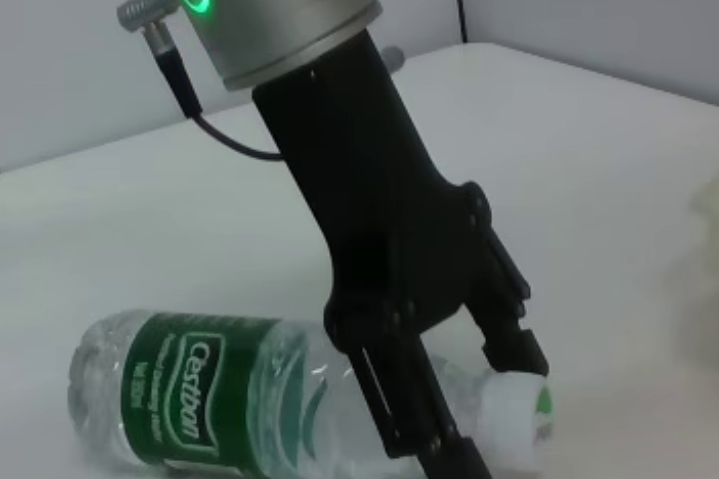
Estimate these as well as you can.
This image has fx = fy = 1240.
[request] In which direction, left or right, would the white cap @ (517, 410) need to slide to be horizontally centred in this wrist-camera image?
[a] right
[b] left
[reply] [b]
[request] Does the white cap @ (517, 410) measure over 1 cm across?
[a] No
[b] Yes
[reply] [b]
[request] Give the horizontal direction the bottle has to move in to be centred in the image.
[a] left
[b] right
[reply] [b]
